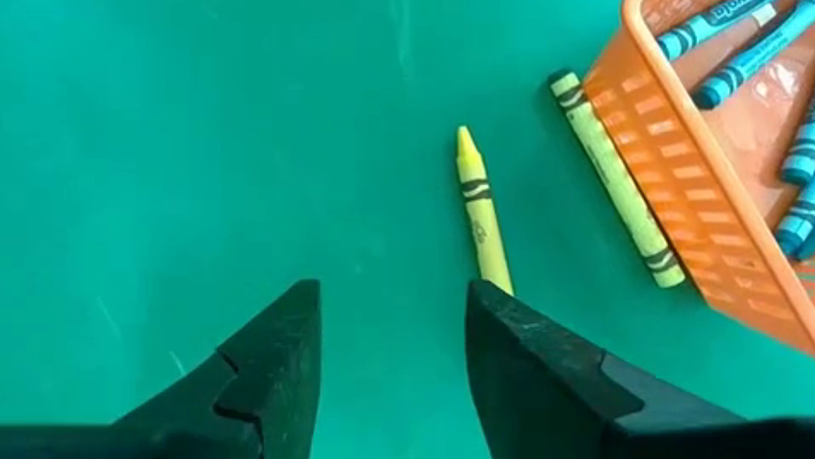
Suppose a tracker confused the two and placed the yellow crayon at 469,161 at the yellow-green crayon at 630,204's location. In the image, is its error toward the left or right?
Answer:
right
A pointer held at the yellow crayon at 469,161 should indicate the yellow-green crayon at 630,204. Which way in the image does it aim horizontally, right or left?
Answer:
right
